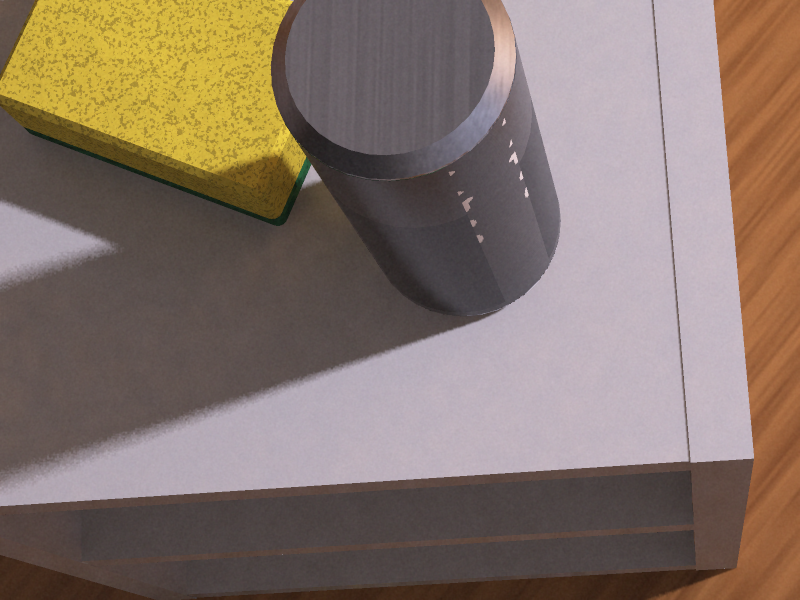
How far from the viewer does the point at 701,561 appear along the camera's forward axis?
0.743 m

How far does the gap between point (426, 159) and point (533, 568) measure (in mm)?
413

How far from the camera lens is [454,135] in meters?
0.386

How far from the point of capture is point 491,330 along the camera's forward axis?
1.679 feet

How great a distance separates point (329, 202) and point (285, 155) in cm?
2.7

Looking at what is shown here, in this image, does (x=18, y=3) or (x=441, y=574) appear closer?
(x=18, y=3)

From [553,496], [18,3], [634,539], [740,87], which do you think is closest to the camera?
[18,3]

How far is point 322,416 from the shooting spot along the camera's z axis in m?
0.514

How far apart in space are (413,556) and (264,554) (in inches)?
5.19

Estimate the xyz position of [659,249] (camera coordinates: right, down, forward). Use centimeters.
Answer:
(7.1, -1.4, 51.0)

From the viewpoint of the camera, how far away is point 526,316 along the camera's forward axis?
511 millimetres

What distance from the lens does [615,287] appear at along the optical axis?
0.509 meters

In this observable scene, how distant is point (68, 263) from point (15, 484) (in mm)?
65

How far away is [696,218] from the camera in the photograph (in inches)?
20.06

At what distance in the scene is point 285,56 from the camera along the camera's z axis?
395 mm

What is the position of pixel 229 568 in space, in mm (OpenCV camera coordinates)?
(-73, 115, 792)

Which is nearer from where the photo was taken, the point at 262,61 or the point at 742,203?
the point at 262,61
